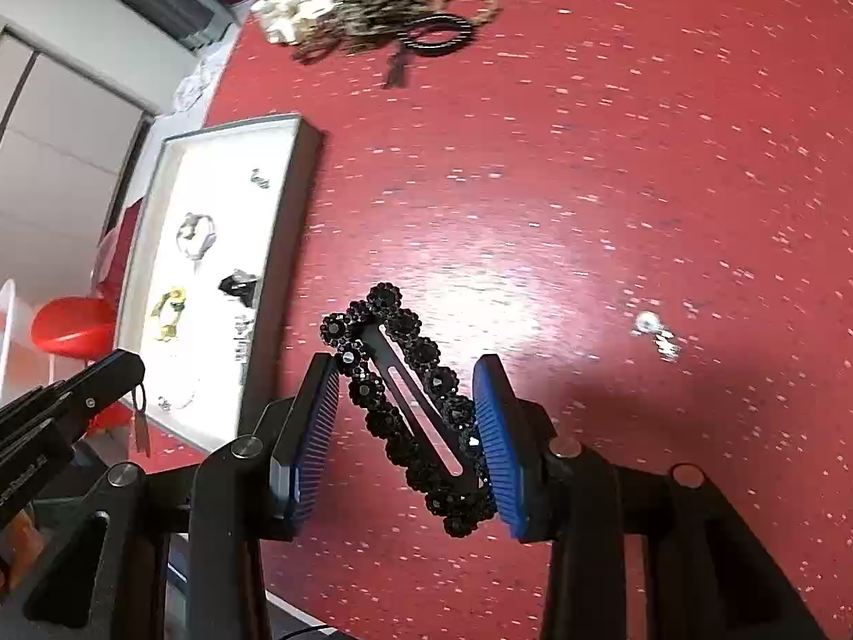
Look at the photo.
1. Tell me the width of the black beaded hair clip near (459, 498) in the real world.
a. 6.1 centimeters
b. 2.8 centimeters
b. 2.8 centimeters
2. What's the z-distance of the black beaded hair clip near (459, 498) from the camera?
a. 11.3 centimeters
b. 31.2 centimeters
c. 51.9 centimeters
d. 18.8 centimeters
a. 11.3 centimeters
